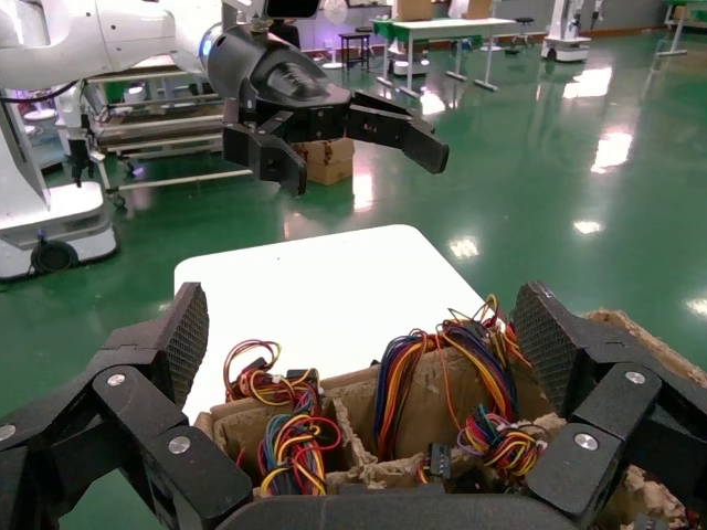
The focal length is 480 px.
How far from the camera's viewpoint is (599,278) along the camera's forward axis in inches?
85.02

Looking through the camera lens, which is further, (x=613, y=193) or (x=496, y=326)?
(x=613, y=193)

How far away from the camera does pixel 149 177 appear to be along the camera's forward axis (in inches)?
122.20

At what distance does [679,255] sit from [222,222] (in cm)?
225.9

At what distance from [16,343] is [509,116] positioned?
3.96 meters

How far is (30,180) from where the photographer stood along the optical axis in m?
1.85

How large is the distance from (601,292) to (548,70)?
4.59 metres

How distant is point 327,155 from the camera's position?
292.1 centimetres

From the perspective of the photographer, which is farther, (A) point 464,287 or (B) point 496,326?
(A) point 464,287

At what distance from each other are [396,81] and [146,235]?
3.81 meters

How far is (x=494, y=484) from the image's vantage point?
0.36 meters

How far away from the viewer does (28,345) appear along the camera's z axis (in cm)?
171.0

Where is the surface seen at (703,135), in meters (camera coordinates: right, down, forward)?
(2.642, -0.982, 3.773)

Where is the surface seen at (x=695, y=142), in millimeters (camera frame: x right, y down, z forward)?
(2480, -887, 3618)

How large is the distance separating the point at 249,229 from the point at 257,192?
0.47 meters

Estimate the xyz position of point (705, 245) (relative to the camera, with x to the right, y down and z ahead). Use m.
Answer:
(1.696, -0.092, 2.401)

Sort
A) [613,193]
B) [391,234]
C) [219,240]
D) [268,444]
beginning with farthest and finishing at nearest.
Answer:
1. [613,193]
2. [219,240]
3. [391,234]
4. [268,444]

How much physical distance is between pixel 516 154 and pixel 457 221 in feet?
3.85

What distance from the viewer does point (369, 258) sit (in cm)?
107.6

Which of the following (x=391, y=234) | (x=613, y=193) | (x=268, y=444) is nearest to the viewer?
(x=268, y=444)

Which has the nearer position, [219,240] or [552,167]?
[219,240]

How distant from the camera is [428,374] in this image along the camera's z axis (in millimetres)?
427

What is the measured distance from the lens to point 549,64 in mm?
6033
